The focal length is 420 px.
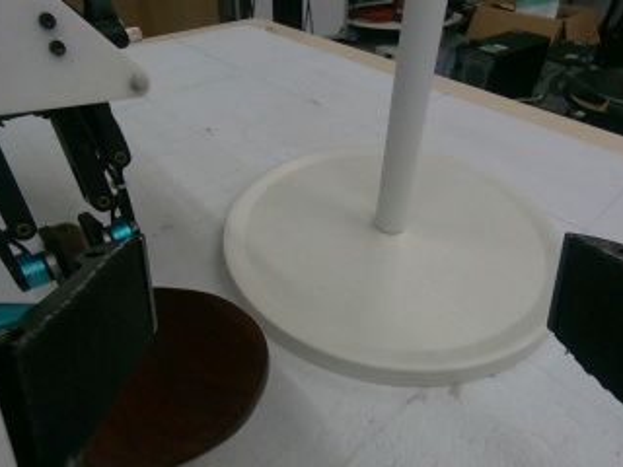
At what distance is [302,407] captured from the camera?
183mm

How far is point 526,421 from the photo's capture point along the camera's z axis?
7.02 inches

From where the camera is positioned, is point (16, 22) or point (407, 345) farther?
point (407, 345)

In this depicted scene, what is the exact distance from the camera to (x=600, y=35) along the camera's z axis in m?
2.46

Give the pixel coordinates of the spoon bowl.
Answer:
(197, 362)

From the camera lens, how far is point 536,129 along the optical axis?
0.40 m

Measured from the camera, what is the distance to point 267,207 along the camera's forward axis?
0.28 meters

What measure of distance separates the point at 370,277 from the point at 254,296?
6.3 centimetres

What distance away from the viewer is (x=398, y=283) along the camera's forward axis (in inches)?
8.90

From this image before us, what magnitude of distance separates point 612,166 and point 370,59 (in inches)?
12.59

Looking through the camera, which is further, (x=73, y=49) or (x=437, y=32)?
(x=437, y=32)

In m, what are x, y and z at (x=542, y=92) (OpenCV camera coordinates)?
(0.870, -0.533, 1.602)

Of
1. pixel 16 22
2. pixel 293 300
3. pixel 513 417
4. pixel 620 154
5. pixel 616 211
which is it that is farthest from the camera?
pixel 620 154

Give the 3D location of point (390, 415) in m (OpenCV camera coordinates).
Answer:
(0.033, 0.078, 0.180)

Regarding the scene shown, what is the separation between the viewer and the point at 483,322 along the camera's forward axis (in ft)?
0.67

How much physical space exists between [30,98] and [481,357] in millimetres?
202

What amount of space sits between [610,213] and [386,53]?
2.56 metres

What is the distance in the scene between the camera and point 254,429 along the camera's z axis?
0.18 metres
